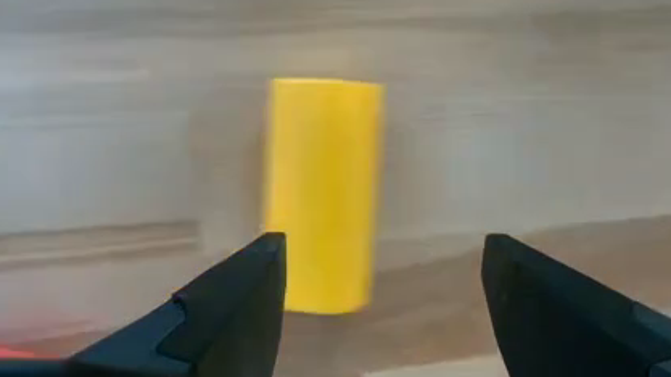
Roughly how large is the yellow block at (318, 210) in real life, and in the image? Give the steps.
Physical size ≈ 6.0 cm
Endpoints: (312, 311), (327, 80)
Size in pixels = √((327 − 312)² + (311 − 80)²) = 231 px
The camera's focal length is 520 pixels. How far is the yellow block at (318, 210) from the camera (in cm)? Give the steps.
Distance = focal length × physical size / size in pixels = 520 × 6.0 / 231 = 13.5 cm
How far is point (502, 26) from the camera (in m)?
0.163
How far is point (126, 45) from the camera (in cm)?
14.6
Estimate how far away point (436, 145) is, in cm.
16.5
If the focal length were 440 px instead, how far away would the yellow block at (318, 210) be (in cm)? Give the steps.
Distance = focal length × physical size / size in pixels = 440 × 6.0 / 231 = 11.4 cm
